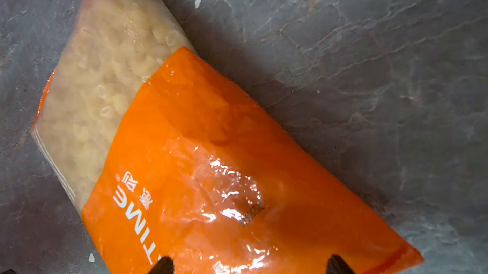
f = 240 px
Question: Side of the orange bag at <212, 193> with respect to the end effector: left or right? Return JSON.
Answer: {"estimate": "left"}

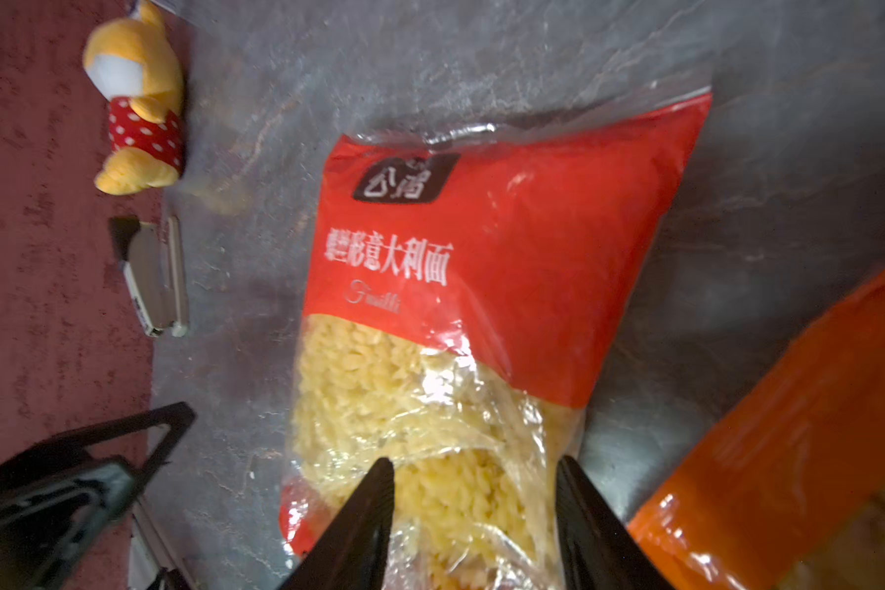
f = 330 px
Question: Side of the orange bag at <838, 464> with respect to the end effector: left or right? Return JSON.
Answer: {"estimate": "right"}

